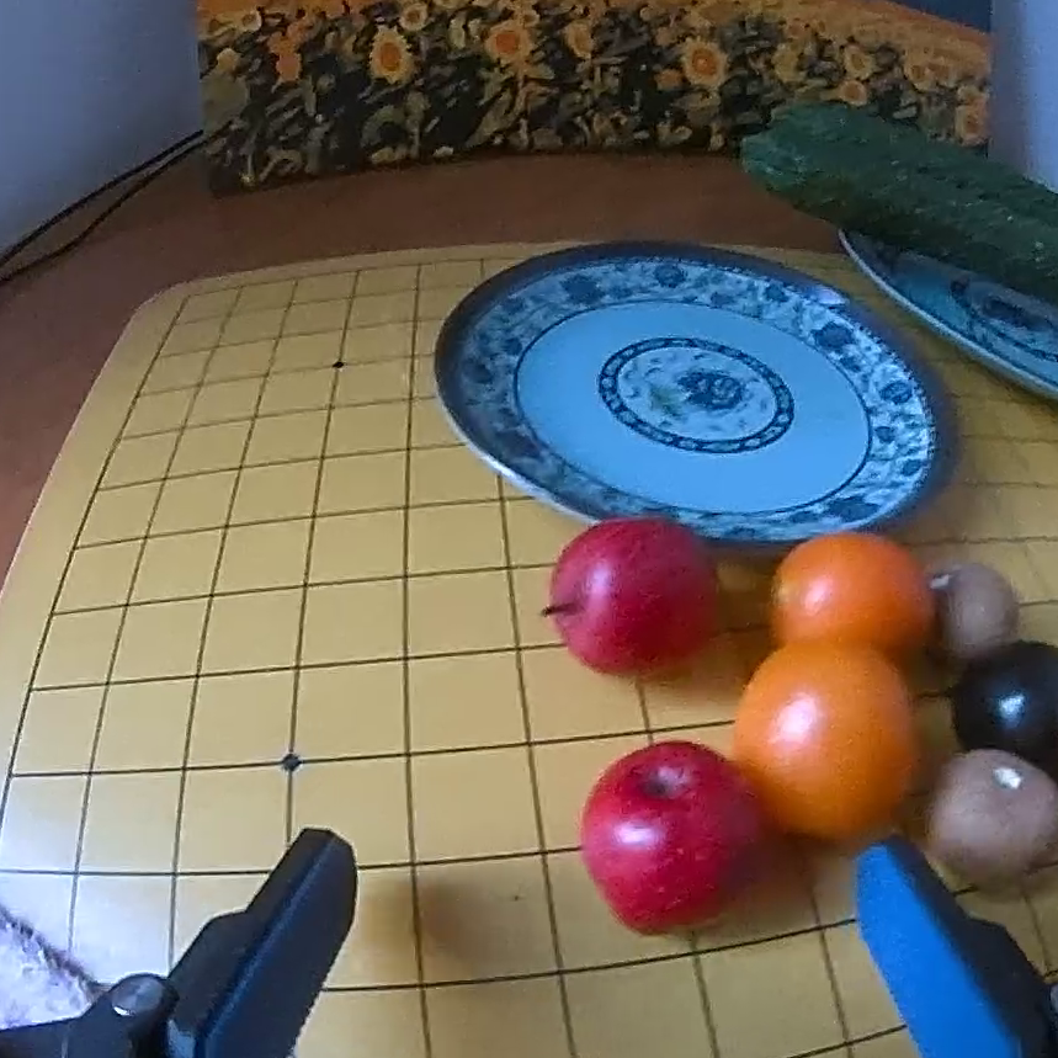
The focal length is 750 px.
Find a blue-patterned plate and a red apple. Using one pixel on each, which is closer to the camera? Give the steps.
Blue-patterned plate: pixel (711, 389), depth ~ 20.8 cm
Red apple: pixel (670, 829), depth ~ 10.6 cm
Compare the depths: 10.6 < 20.8
Answer: red apple
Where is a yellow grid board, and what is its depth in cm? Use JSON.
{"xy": [266, 557], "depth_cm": 16.6}
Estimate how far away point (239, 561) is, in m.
0.17
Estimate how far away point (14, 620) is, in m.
0.15
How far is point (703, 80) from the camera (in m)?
0.34
